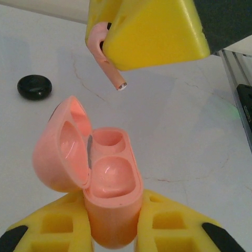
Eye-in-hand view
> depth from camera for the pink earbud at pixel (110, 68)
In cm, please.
9.4 cm
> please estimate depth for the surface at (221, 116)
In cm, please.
34.8 cm
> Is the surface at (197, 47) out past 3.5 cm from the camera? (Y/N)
Y
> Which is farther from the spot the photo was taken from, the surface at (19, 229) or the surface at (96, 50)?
The surface at (96, 50)
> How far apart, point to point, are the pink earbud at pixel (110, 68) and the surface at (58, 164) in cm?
5.3 cm
